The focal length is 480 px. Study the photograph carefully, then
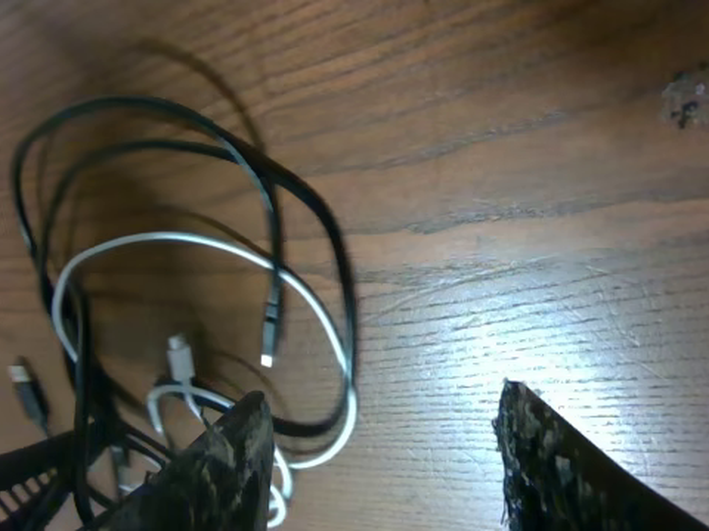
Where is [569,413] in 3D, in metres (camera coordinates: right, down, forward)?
(0.082, 0.057, 0.179)

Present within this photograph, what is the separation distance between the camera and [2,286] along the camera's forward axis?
0.999 feet

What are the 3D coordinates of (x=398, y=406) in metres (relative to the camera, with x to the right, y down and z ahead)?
(0.019, 0.062, 0.211)

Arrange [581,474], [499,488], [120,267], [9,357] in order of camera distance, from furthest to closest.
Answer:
[9,357]
[120,267]
[499,488]
[581,474]

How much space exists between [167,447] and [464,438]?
18.6 centimetres

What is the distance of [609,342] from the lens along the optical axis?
164 mm

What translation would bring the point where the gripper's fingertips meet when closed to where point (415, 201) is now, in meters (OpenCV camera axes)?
(0.019, -0.058, 0.081)

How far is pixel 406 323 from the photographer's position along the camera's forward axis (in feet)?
0.64

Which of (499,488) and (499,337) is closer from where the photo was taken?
(499,337)

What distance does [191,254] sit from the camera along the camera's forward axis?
23.0 centimetres

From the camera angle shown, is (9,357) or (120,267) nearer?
(120,267)

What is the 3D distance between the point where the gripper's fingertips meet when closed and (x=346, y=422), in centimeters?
13.7

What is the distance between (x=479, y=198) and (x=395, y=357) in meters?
0.08

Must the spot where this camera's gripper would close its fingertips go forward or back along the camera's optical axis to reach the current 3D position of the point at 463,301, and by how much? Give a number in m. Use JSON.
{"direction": "forward", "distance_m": 0.087}

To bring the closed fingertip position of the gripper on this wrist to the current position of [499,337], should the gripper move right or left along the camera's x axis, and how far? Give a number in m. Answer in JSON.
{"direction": "right", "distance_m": 0.052}

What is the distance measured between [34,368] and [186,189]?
0.20 m

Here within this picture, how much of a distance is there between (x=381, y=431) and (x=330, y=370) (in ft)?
0.12

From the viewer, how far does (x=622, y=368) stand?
0.17 m

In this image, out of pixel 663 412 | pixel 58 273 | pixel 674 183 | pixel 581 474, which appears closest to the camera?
pixel 581 474

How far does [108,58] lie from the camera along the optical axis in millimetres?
212

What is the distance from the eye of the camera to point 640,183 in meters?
0.14

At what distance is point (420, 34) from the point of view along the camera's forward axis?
15.6 centimetres

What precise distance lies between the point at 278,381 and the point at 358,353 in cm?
5.0

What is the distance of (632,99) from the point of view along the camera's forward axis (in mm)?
138

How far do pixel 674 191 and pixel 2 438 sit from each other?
0.46m

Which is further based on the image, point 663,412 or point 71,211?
point 71,211

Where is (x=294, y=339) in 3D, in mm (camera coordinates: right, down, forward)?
(-27, 34, 222)
